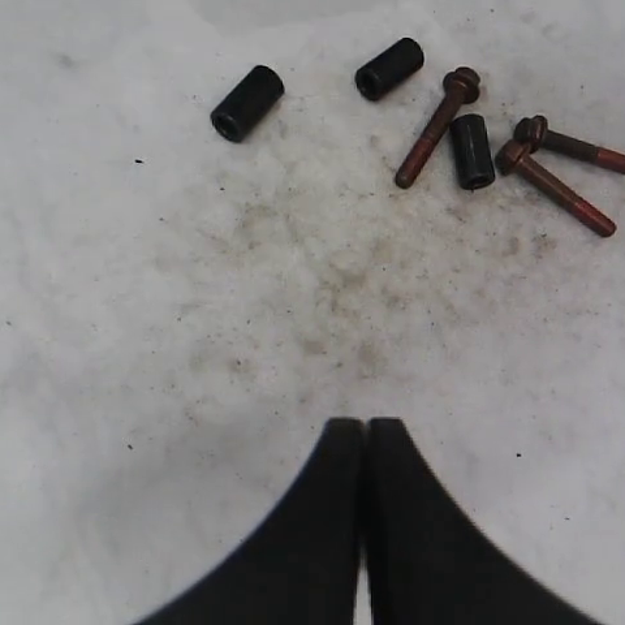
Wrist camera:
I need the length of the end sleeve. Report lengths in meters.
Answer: Around 0.04 meters.
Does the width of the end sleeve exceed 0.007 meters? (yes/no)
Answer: Yes.
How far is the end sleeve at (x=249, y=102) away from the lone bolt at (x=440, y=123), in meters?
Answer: Around 0.10 meters.
